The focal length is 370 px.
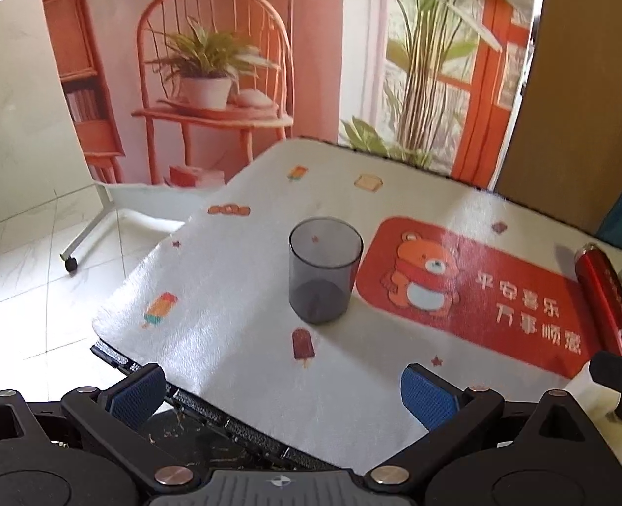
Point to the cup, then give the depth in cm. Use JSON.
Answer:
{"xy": [325, 278], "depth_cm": 33.4}

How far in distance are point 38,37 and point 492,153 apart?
5.170ft

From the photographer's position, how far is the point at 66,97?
0.885m

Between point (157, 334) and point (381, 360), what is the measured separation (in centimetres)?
23.9

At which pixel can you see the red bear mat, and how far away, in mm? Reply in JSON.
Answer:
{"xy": [484, 291], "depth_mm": 434}

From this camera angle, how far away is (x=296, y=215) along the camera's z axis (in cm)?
52.2

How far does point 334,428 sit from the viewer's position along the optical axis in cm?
30.5

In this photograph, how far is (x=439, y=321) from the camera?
396 millimetres

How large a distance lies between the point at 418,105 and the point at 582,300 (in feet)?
1.717

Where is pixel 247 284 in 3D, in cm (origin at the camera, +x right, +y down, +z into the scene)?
(-7.3, 3.7, 42.3)

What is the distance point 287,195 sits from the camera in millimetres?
557

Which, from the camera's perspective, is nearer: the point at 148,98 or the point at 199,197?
the point at 148,98

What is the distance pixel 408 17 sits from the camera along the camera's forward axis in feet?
2.015

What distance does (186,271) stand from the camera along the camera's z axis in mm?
433

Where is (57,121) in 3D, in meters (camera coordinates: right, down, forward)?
(-1.046, -0.582, 1.200)

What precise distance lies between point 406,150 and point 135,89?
0.731 meters

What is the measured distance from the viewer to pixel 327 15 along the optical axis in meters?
0.650

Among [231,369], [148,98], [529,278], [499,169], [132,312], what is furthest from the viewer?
[148,98]
